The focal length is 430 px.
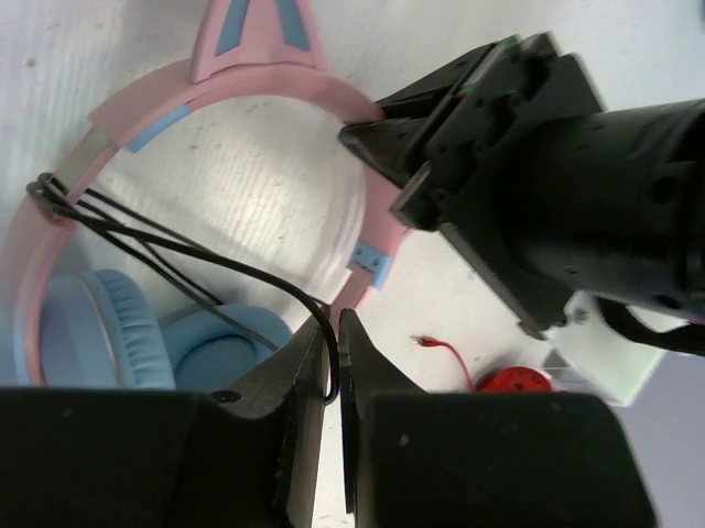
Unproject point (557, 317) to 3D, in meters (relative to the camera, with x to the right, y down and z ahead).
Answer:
(0.078, 0.018, 0.162)

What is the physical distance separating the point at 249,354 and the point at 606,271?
0.170m

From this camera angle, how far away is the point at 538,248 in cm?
13.3

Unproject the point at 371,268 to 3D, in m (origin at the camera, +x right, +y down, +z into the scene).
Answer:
(0.011, -0.001, 0.254)

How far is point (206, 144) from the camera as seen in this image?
204 mm

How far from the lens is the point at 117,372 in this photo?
0.493ft

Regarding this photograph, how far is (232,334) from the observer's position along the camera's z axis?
23.0 centimetres

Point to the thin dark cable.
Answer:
(221,259)

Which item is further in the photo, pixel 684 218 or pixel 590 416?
pixel 684 218

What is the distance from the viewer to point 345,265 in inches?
11.49

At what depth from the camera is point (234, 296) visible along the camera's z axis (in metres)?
0.254

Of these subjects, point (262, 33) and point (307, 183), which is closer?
point (262, 33)

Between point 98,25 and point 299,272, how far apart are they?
158mm

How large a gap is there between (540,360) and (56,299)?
54.4 centimetres

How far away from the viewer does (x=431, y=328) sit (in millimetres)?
385

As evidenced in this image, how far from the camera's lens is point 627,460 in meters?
0.033

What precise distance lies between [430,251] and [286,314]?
122 mm

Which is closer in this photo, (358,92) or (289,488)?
(289,488)
